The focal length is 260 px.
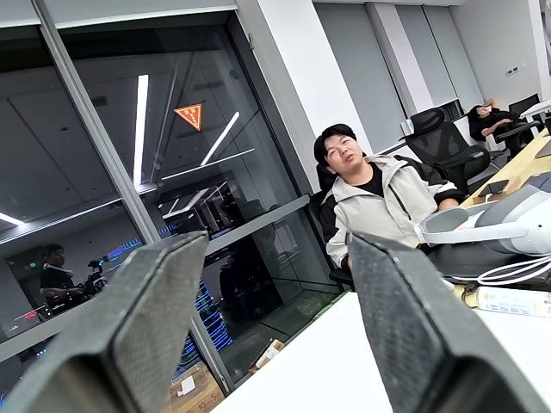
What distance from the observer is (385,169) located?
101.2 cm

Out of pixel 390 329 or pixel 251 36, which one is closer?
pixel 390 329

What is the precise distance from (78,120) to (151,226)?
2.120 feet

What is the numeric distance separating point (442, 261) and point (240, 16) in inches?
75.64

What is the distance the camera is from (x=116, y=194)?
138.7cm

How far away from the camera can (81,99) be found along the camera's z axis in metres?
1.239

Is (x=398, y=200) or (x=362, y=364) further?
(x=398, y=200)

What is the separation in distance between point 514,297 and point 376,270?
466mm

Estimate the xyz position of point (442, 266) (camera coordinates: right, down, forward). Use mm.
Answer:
(374, 100, 585)

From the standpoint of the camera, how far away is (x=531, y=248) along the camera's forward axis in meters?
0.447

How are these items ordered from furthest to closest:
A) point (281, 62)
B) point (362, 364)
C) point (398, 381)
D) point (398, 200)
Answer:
point (281, 62), point (398, 200), point (362, 364), point (398, 381)

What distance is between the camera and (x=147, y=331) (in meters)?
0.064

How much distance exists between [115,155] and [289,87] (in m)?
1.099

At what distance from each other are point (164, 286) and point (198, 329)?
1460 millimetres

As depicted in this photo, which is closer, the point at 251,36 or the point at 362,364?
the point at 362,364

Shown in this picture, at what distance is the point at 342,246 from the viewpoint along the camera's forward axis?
1.047 metres

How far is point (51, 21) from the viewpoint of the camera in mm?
1172

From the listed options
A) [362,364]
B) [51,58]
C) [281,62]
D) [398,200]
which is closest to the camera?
[362,364]

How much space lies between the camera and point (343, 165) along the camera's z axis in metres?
1.029

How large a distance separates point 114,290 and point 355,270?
2.95 inches

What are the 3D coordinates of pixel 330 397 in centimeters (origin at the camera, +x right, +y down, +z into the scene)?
(8.4, 26.8, 40.0)

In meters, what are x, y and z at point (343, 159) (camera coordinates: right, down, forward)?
(0.268, -0.242, 1.019)

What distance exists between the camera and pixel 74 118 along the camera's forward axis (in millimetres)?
1315
